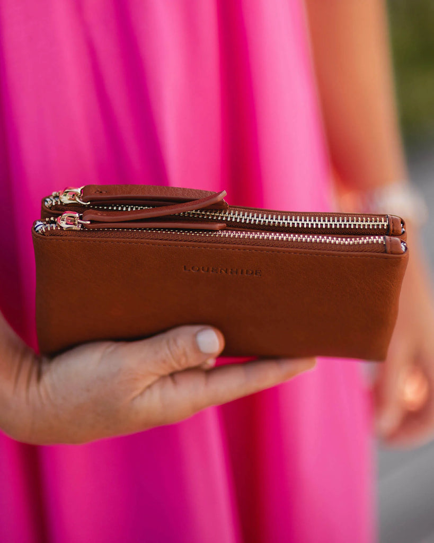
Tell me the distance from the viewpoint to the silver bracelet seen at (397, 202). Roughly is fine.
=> Roughly 0.61 metres.
